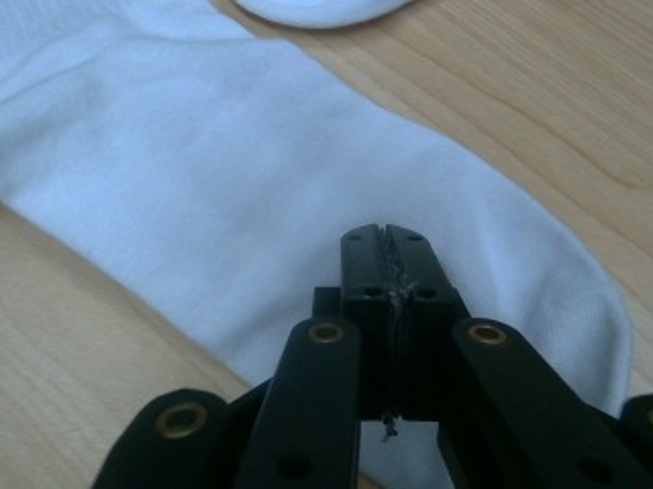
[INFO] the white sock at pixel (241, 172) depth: 121 mm
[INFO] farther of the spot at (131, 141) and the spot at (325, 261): the spot at (131, 141)
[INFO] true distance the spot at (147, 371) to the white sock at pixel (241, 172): 55 mm
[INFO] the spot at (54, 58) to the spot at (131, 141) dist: 36 mm
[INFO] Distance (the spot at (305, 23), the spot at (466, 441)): 126 mm
